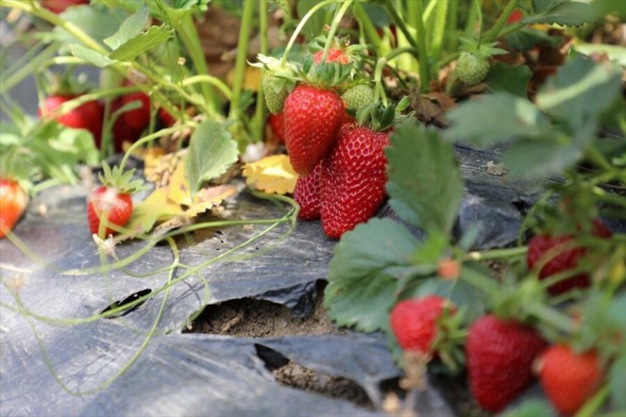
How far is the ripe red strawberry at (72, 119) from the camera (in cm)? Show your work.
Opposite edges: (40, 103), (101, 136)
Real size ≈ 4.2 cm
Size in pixels = √((101 - 40)² + (136 - 103)²) = 69 px
Focal length ≈ 1210 px
Depth = focal length · real size / size in pixels = 1210 · 4.2 / 69 = 73.7 cm
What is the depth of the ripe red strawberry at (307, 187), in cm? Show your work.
Opposite edges: (318, 163), (315, 219)
Real size ≈ 2.7 cm
Size in pixels = √((318 - 315)² + (219 - 163)²) = 56 px
Depth = focal length · real size / size in pixels = 1210 · 2.7 / 56 = 58.3 cm
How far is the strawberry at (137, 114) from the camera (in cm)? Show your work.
Opposite edges: (136, 91), (135, 131)
Real size ≈ 2.5 cm
Size in pixels = √((136 - 135)² + (131 - 91)²) = 40 px
Depth = focal length · real size / size in pixels = 1210 · 2.5 / 40 = 75.6 cm
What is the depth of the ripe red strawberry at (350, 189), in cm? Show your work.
Opposite edges: (350, 128), (340, 238)
Real size ≈ 4.9 cm
Size in pixels = √((350 - 340)² + (238 - 128)²) = 110 px
Depth = focal length · real size / size in pixels = 1210 · 4.9 / 110 = 53.9 cm
